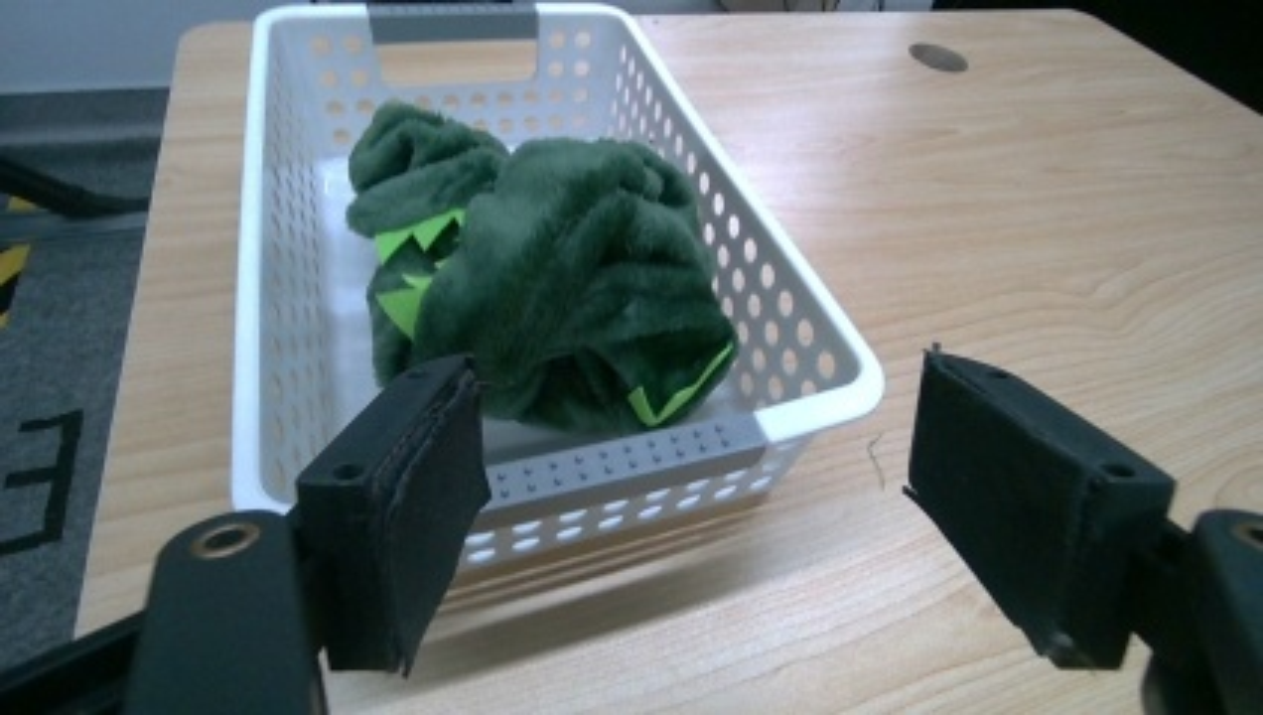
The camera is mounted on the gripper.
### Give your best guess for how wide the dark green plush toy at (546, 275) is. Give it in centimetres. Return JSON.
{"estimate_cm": 12.1}

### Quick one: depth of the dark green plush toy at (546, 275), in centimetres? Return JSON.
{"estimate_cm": 18.5}

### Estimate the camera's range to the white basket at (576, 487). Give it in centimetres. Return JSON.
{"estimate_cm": 15.4}

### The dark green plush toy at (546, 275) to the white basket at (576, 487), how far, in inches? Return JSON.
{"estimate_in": 2.5}

